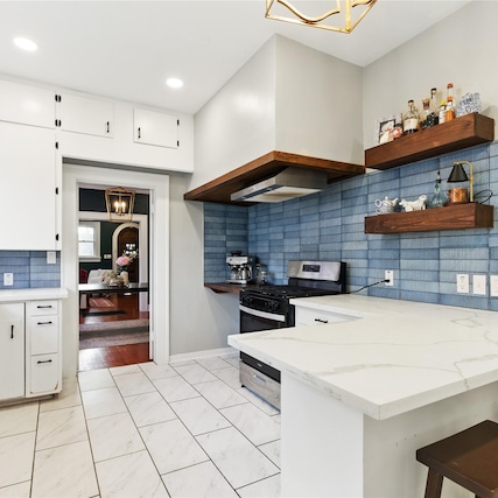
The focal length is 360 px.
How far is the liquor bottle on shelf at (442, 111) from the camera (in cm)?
212.5
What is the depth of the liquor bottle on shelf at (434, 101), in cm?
229.5
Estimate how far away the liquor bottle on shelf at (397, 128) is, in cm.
237.8
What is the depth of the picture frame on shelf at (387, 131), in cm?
246.3
